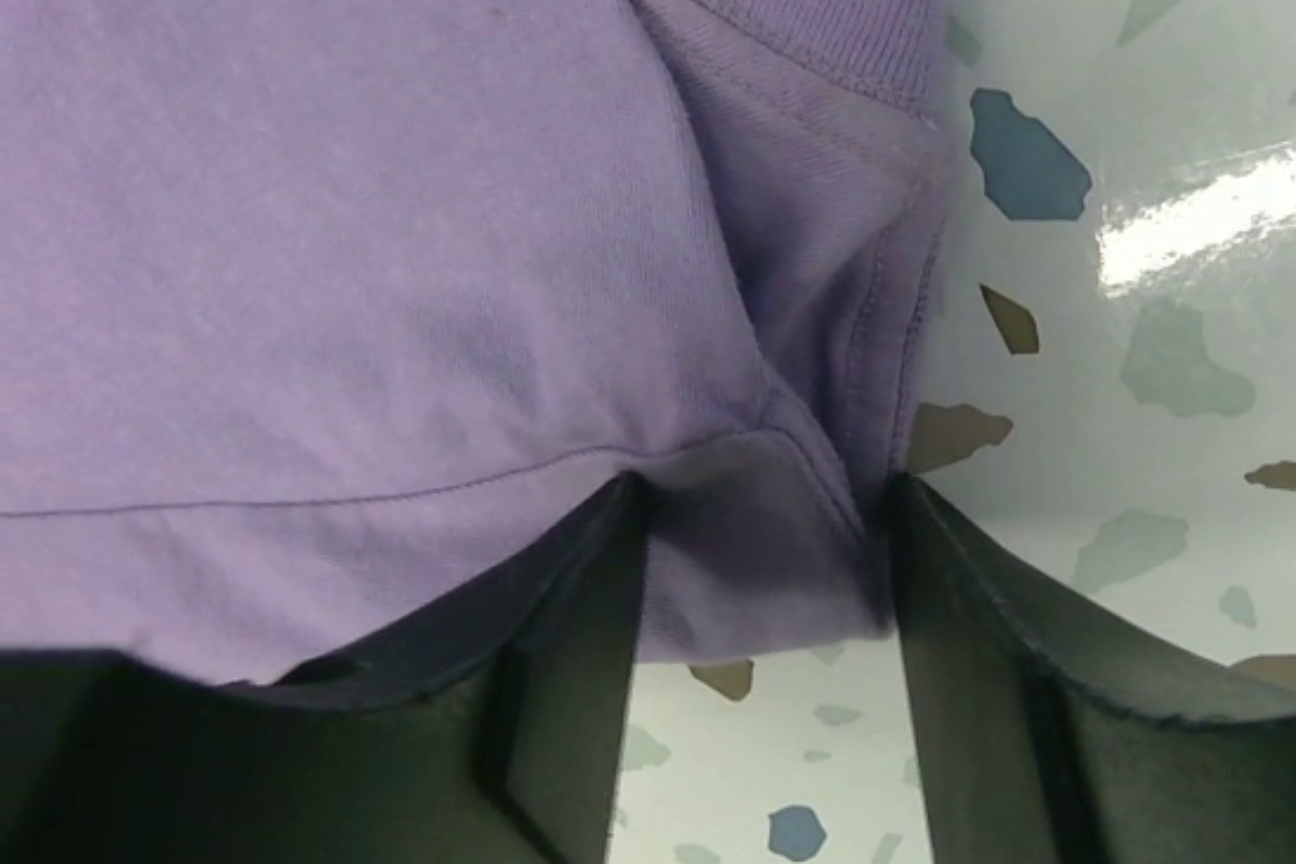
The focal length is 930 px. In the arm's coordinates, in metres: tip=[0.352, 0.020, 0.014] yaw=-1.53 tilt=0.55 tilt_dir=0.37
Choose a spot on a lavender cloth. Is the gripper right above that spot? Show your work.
Lavender cloth: pixel (475, 161)
Where the gripper would land: (765, 501)
Gap right in the picture ~ -0.043 m
Gap up in the picture ~ 0.053 m
Picture right, in the arm's axes = (cos(yaw), sin(yaw)) = (cos(-1.53), sin(-1.53)) = (0.041, -0.999)
Picture up, in the arm's axes = (-sin(yaw), cos(yaw)) = (0.999, 0.041)
Move = gap right * picture right + gap up * picture up = -0.043 * (0.041, -0.999) + 0.053 * (0.999, 0.041) = (0.051, 0.045) m
New position = tip + move = (0.352, 0.020) + (0.051, 0.045) = (0.403, 0.065) m
Distance to move = sqrt(0.051**2 + 0.045**2) = 0.068 m
Lined up (within 0.02 m)? 0.068 >= 0.02, so no
